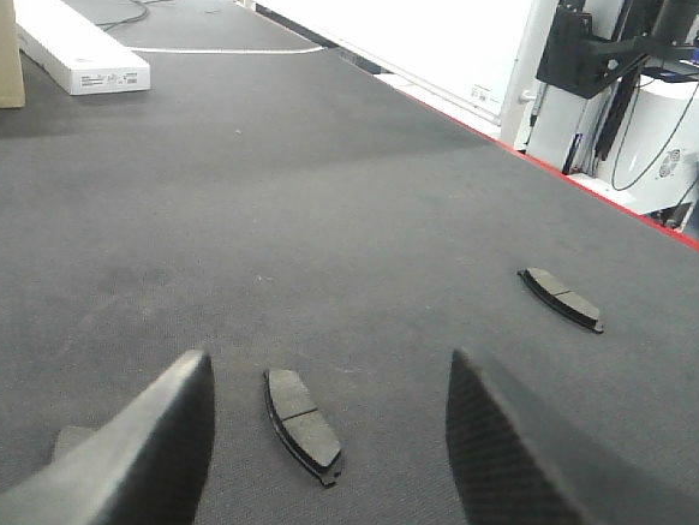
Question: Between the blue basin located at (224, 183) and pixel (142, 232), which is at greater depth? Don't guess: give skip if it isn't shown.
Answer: skip

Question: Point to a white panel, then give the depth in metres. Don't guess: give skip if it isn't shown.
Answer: (410, 27), 1.32 m

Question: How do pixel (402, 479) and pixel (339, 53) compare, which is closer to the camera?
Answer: That's pixel (402, 479).

